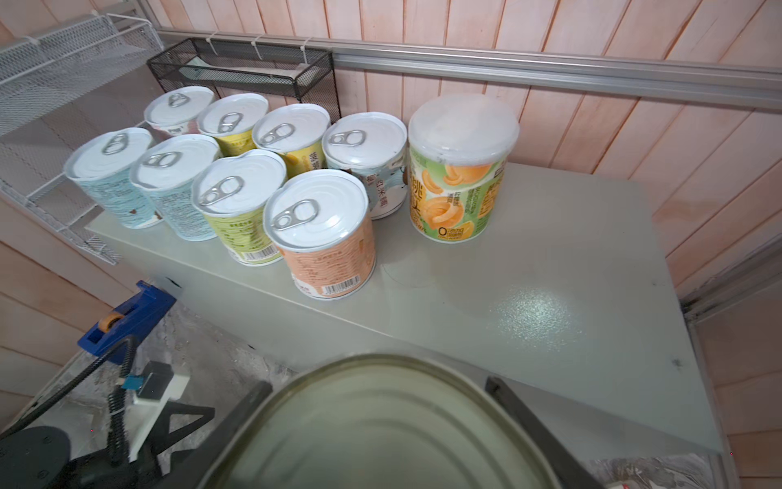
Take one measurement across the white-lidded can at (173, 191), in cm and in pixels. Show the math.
Real size ≈ 8.4 cm
Endpoints: (171, 227), (177, 136)
Size in the image = √((177 - 171)² + (227 - 136)²) = 91 px
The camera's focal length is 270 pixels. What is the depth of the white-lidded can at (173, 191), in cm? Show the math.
Depth = focal length · real size / size in the image = 270 · 8.4 / 91 = 24.9 cm
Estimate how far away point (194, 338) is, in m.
0.581
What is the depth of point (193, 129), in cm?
29.5
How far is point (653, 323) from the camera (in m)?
0.185
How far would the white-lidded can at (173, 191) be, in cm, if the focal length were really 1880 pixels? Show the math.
Depth = focal length · real size / size in the image = 1880 · 8.4 / 91 = 173.5 cm
